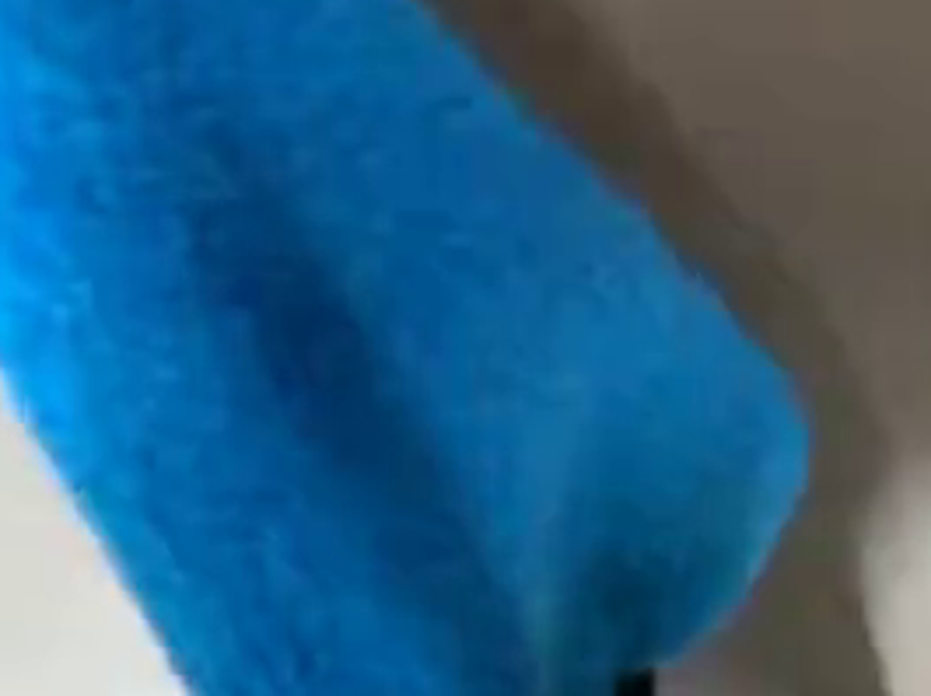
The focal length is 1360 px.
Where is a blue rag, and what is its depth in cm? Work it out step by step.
Location: (425, 456)
Opposite edges: (8, 384), (501, 89)
Apparent size = sqrt((501 - 8)^2 + (384 - 89)^2) = 575 px
Physical size: about 4.0 cm
Depth = focal length * physical size / apparent size = 1360 * 4.0 / 575 = 9.5 cm
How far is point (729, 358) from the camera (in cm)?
11.9
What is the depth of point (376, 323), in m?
0.094
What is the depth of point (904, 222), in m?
0.111
